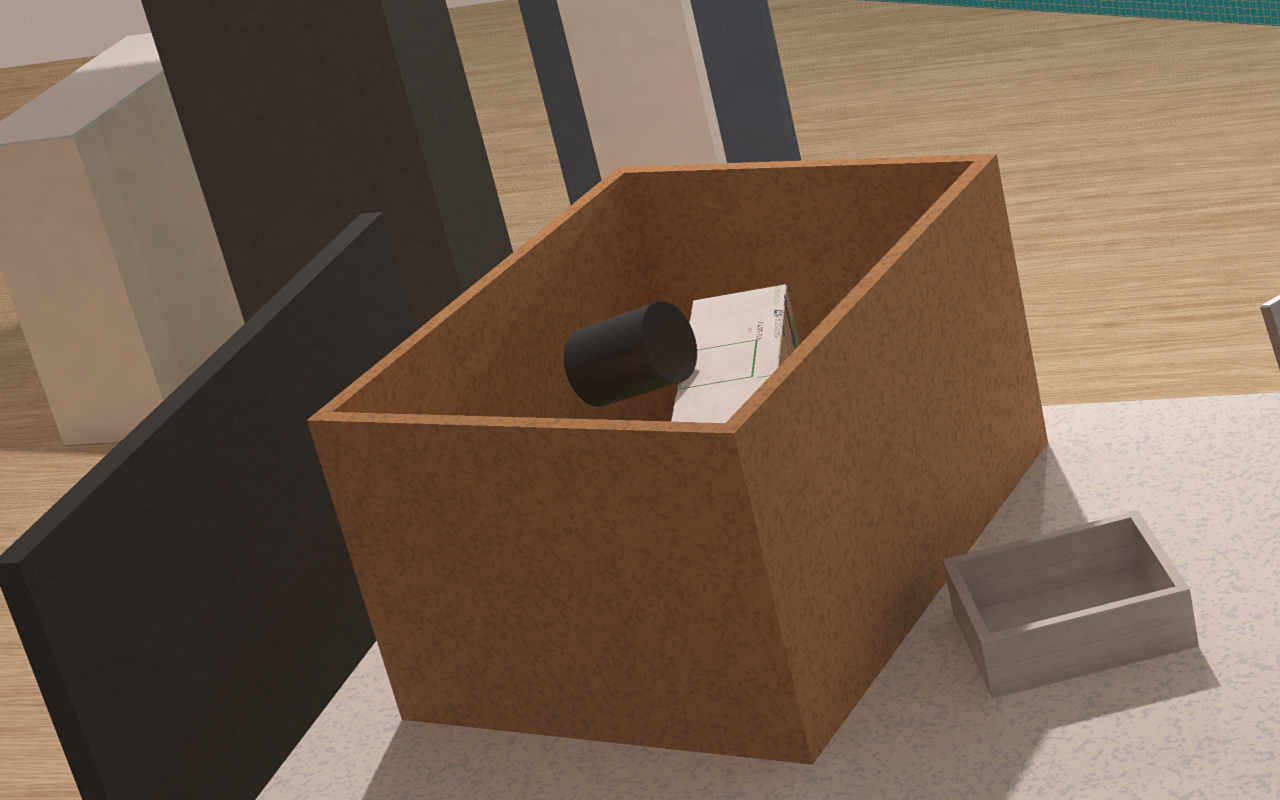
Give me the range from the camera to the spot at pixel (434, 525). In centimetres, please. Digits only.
149
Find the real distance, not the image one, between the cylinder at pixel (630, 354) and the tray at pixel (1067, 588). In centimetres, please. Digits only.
31
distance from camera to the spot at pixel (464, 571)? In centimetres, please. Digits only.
150
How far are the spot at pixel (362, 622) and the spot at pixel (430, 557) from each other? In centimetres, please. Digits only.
35
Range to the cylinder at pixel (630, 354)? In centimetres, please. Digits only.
153
